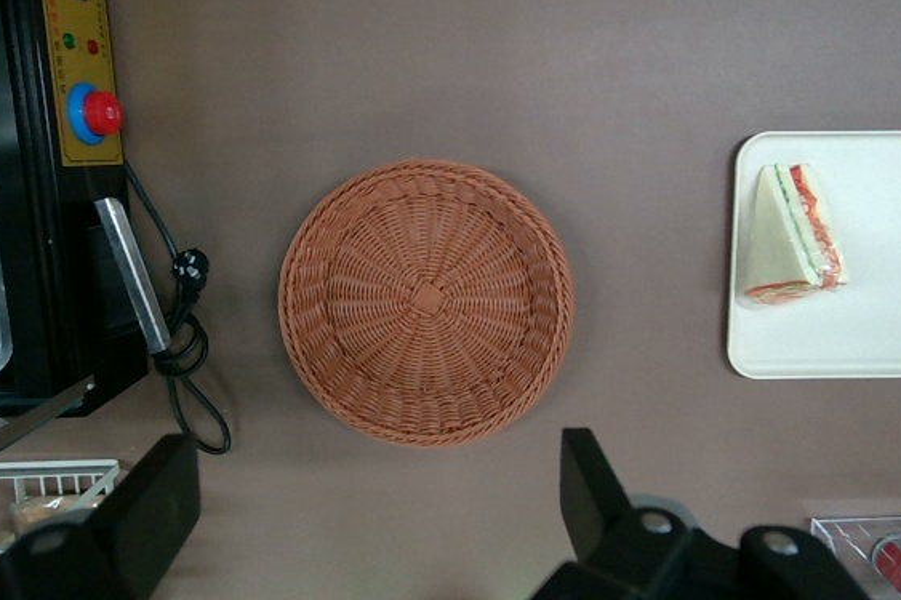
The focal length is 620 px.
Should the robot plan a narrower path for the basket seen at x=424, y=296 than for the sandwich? no
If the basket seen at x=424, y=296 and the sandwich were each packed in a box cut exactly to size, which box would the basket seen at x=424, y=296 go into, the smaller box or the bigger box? the bigger box
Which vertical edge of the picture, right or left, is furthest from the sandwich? left
